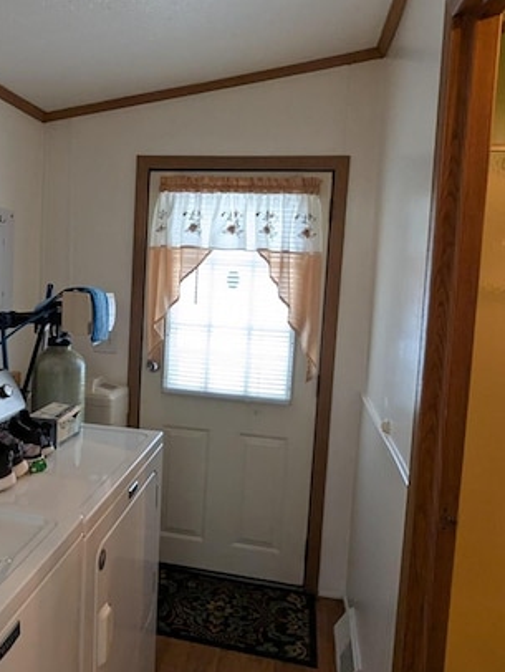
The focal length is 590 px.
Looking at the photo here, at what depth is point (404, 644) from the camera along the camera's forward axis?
1589mm

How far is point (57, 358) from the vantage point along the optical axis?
6.76 ft

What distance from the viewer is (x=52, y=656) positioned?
114 cm

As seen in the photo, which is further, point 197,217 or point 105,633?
point 197,217

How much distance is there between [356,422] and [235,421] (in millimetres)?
549

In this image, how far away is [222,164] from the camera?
2.73m

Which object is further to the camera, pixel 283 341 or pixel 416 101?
pixel 283 341

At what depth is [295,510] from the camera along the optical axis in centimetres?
291

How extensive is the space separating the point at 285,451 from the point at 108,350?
0.98 meters

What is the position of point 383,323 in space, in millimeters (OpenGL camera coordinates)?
(448, 52, -2278)

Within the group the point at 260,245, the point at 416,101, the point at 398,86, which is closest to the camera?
the point at 416,101

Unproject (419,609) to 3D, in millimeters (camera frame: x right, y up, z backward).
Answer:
(389, -671, -1578)

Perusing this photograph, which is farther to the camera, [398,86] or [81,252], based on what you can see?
[81,252]

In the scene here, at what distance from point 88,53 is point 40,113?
2.29ft

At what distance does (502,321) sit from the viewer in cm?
197

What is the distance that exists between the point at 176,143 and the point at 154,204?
30 centimetres

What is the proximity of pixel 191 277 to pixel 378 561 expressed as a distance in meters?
1.43

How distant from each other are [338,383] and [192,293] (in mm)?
783

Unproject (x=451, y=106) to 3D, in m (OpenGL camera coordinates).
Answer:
(0.43, 0.53, -1.44)

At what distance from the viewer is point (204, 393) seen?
2.87m

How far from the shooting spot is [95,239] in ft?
9.20

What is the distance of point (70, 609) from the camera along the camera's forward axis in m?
1.23

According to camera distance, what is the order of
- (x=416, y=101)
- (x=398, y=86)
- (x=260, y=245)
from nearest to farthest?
(x=416, y=101) → (x=398, y=86) → (x=260, y=245)
